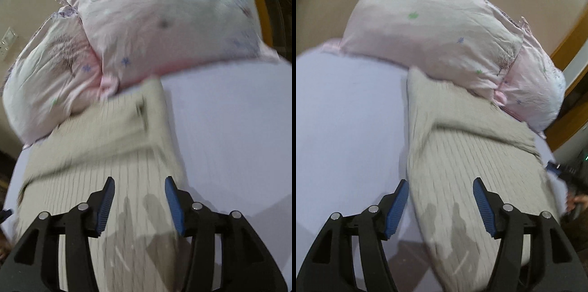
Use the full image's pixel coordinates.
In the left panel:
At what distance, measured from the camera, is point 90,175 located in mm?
213

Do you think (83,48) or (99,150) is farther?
(83,48)

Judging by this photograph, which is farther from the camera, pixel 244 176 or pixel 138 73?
pixel 138 73

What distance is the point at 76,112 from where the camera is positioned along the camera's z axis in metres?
0.359

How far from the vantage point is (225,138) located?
157 millimetres

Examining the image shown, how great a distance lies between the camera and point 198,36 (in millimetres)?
194

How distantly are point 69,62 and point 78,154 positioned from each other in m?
0.244

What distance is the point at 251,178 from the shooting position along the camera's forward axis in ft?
0.388

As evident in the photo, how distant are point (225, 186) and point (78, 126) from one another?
1.099 ft

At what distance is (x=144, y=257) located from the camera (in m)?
0.117

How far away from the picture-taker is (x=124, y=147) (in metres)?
0.216

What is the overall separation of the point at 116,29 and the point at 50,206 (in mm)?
385

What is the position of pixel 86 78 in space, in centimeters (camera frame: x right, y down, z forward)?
(-15.6, -18.0, 30.8)

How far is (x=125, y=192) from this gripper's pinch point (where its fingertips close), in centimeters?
5.6

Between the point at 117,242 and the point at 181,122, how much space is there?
0.189 meters

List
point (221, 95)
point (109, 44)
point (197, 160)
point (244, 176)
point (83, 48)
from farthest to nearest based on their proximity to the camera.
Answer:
point (83, 48) > point (109, 44) > point (221, 95) > point (197, 160) > point (244, 176)

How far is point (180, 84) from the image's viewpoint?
253 mm

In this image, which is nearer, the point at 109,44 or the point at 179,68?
the point at 109,44

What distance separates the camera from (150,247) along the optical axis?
0.122 m

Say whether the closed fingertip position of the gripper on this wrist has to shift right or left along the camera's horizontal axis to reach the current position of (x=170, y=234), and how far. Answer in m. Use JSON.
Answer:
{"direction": "right", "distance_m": 0.032}

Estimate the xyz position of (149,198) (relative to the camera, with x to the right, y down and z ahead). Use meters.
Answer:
(0.005, 0.063, 0.157)

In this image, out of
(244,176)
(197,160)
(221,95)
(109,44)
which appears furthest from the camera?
(109,44)

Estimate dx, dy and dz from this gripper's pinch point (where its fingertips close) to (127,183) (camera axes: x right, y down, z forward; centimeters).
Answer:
(-1.9, 1.3, 5.1)

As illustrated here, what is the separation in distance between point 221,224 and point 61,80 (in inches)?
16.53

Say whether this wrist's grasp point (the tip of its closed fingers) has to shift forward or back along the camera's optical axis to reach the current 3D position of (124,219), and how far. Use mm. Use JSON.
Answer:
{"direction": "forward", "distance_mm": 24}

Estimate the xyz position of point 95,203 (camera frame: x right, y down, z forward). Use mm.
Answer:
(-33, 38, 81)

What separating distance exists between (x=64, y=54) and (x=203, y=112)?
35.3 cm
